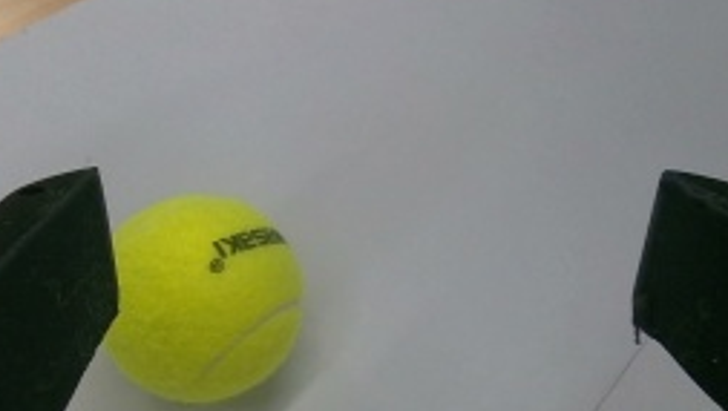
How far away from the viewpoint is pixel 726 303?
8.2cm

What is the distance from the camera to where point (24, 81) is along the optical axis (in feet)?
0.887

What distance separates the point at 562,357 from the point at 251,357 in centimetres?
12.8

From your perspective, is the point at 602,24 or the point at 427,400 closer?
the point at 427,400

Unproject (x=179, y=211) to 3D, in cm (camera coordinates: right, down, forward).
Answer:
(-5.4, 0.2, 18.0)

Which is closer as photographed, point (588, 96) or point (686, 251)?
point (686, 251)

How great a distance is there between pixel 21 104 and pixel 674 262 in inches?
10.33

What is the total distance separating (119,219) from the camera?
241 mm

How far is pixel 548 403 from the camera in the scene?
23.1 centimetres

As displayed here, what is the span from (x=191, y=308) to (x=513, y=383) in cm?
12.9

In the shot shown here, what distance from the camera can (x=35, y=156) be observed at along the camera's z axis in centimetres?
25.0

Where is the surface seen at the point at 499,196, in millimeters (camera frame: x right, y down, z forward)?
(60, -3, 282)

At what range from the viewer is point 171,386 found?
6.88 inches

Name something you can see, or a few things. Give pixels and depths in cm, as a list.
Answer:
- tennis ball (208,297): 16.8 cm

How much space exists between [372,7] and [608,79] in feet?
0.427

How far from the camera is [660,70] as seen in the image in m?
0.352

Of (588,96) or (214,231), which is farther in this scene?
(588,96)

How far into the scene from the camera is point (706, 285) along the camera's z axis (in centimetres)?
8.6
